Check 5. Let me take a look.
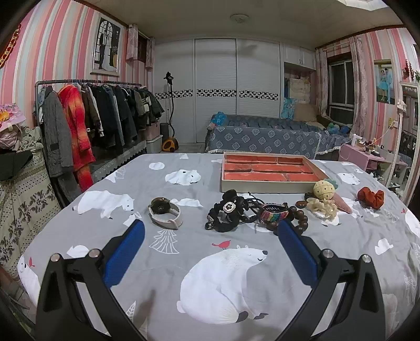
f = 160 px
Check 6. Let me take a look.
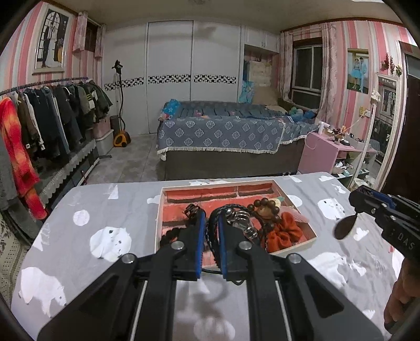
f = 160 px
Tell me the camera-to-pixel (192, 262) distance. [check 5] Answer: The camera is 0.21m from pixel (192, 262).
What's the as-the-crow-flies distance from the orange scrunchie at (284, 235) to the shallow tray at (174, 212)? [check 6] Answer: Roughly 0.26m.
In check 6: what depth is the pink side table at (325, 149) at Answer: About 1.42m from the camera.
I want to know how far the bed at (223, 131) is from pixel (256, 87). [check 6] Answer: Straight line: 2.47m.
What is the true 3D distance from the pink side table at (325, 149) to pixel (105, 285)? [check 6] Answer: I get 1.91m.
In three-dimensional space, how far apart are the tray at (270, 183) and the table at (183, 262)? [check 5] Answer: Looks like 0.28m.
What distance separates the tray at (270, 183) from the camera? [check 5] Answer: 0.38m or so.
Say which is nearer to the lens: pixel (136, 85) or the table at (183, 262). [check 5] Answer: That's the table at (183, 262).
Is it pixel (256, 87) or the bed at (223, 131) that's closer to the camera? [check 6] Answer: The bed at (223, 131) sits closer.
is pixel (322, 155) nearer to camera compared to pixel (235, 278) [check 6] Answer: no
